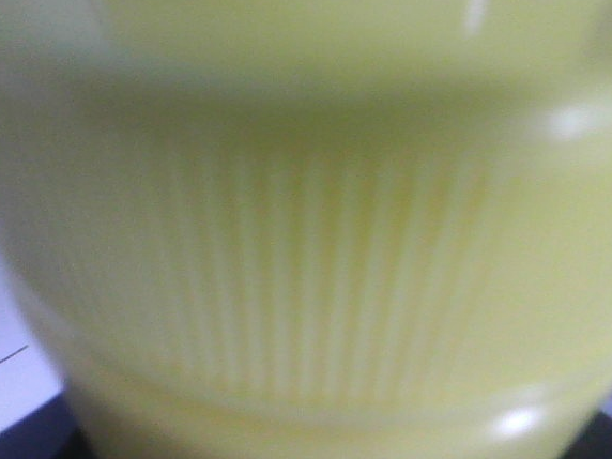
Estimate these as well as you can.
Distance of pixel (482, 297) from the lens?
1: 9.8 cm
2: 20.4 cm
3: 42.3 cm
1: 9.8 cm
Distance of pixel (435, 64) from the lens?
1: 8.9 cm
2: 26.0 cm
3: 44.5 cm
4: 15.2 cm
2: 26.0 cm
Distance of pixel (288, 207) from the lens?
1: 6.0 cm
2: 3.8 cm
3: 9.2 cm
3: 9.2 cm
